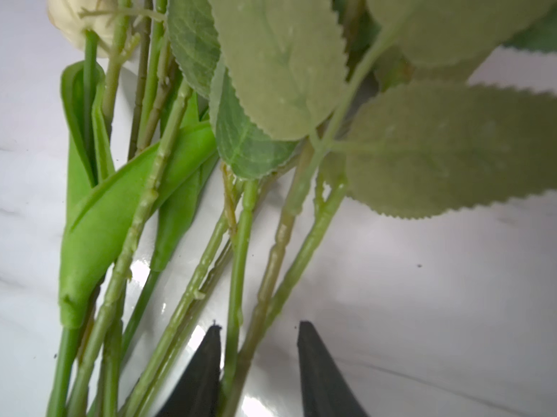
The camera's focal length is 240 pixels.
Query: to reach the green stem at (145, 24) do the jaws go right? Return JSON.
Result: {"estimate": false}
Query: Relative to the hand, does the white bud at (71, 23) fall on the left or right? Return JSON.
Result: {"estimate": "left"}
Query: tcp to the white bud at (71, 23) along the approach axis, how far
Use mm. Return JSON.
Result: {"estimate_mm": 73}
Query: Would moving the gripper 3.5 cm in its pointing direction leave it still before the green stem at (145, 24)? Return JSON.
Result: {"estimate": true}
